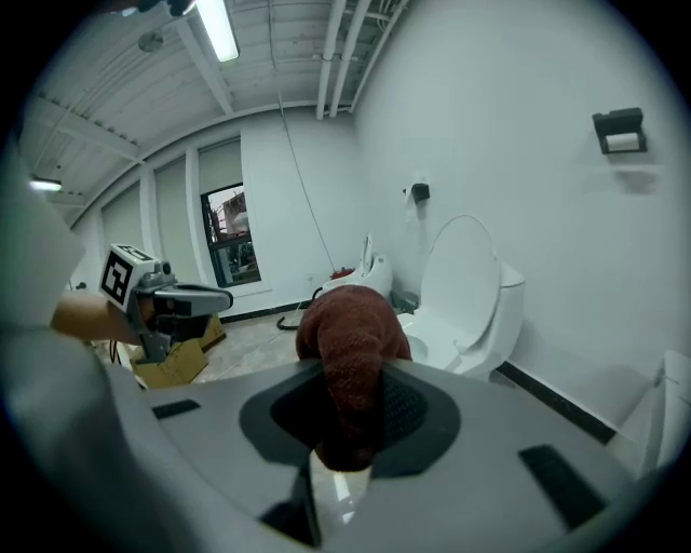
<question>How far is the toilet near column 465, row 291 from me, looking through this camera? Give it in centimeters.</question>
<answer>49.2 centimeters</answer>
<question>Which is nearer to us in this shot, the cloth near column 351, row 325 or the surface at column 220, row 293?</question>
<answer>the cloth near column 351, row 325</answer>
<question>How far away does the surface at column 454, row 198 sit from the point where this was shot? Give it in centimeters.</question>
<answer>80.6 centimeters</answer>
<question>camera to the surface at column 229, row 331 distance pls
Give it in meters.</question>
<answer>1.660 meters</answer>
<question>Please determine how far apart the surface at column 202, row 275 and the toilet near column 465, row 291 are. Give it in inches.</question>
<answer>105.2 inches</answer>
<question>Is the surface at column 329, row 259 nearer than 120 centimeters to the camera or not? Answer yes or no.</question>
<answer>no</answer>
